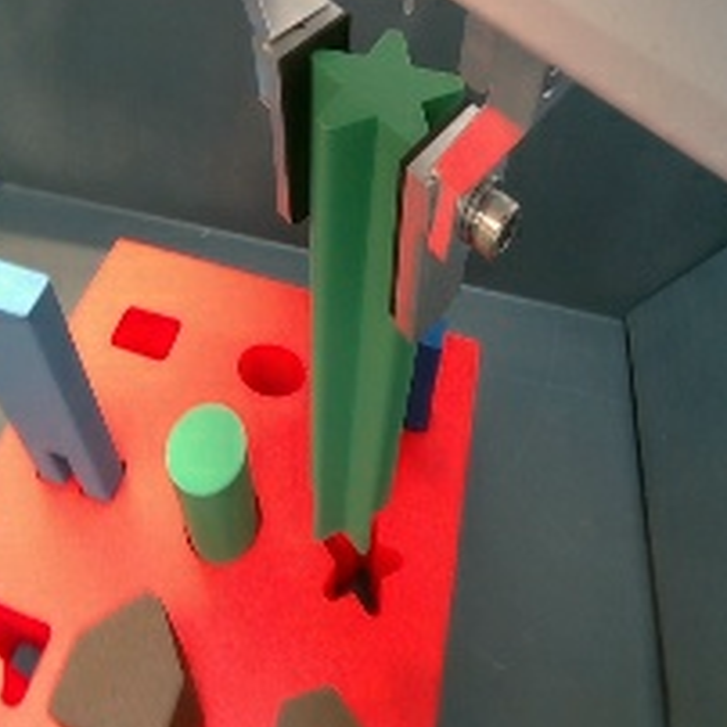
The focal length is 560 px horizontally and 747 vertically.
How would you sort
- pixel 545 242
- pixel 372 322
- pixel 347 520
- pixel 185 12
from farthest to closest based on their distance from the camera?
pixel 545 242
pixel 185 12
pixel 347 520
pixel 372 322

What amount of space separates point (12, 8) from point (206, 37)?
0.14 metres

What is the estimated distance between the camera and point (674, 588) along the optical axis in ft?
0.98

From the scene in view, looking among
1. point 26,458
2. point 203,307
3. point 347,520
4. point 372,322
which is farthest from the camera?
point 203,307

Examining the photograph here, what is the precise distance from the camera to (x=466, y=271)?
1.343 feet

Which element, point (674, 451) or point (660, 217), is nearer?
point (674, 451)

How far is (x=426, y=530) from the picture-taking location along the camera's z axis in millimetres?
267

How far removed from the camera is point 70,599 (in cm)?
24.1

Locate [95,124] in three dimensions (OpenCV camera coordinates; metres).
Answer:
(-0.198, -0.133, 0.403)

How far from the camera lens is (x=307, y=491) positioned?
273 mm

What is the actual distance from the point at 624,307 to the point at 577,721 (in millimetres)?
217

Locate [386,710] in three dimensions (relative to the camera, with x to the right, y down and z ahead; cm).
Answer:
(0.9, 10.6, 23.0)

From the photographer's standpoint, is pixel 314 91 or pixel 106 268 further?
pixel 106 268

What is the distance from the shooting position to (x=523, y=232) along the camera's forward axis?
389 millimetres

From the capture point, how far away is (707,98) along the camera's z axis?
0.06 m

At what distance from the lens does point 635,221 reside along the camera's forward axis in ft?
1.22

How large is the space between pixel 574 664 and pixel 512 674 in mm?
33

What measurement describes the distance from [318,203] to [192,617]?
0.544 feet

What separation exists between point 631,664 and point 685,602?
0.118 ft

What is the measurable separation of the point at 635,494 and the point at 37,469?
329mm

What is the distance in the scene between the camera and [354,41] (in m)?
0.35

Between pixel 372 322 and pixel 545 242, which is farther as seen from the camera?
pixel 545 242

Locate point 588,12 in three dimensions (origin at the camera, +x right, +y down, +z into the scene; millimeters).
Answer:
(27, -31, 67)
